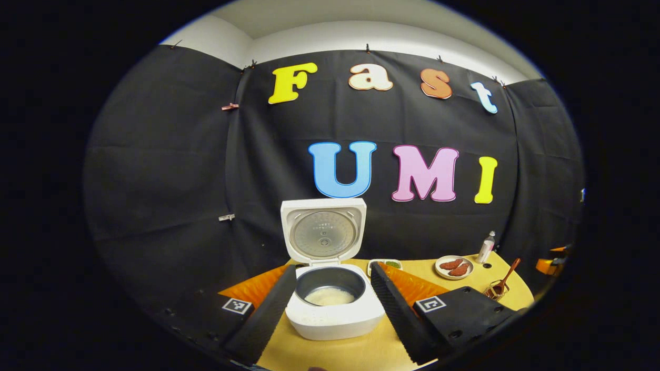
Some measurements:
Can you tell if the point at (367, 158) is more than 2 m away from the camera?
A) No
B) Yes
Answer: A) No
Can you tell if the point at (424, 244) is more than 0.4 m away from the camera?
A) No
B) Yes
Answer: B) Yes
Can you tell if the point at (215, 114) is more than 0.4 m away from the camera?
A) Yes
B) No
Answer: A) Yes
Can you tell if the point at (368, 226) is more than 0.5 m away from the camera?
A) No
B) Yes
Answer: B) Yes
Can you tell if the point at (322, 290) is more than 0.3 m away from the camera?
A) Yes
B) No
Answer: A) Yes
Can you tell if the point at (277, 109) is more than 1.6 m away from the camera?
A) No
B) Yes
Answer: A) No
